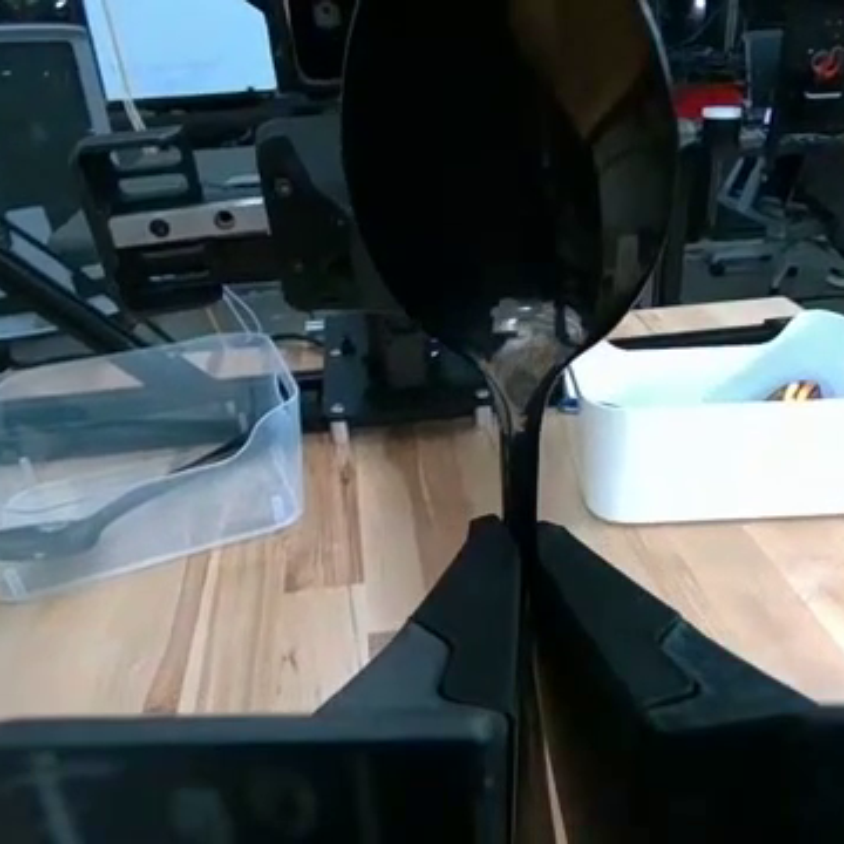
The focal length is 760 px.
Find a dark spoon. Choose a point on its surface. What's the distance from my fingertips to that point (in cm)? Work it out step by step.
Where the fingertips would meet: at (532, 550), depth ≈ 10.9 cm
Dark spoon: at (507, 118), depth ≈ 9.1 cm
Forward = object depth - fingertip depth = 9.1 - 10.9 = -1.8 cm
Right of the fingertips ≈ -0.5 cm
Down from the fingertips ≈ -5.5 cm
Distance = √(forward² + right² + down²) = √((-1.8)² + (-0.5)² + (-5.5)²) = 5.8 cm
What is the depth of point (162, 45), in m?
2.512
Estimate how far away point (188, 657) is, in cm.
37.1
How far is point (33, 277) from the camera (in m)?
0.492
